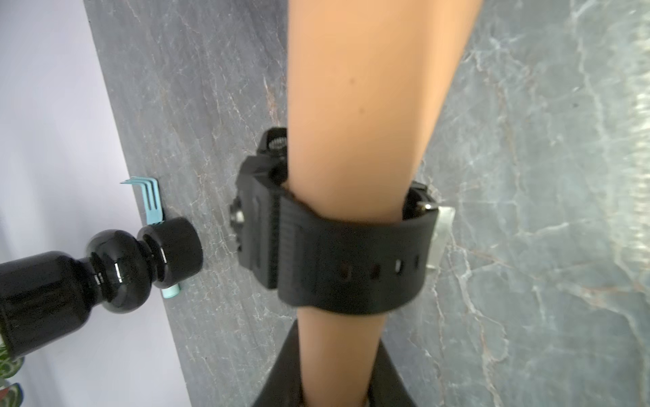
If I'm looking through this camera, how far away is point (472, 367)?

Somewhere near 16.7 cm.

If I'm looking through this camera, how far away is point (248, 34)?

Somewhere near 21.7 cm.

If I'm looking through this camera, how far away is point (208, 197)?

Somewhere near 31.2 cm.

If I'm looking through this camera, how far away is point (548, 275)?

Somewhere near 13.3 cm.

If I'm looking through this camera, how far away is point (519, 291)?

Somewhere near 14.2 cm.

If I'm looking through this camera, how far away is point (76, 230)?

Somewhere near 40.9 cm.

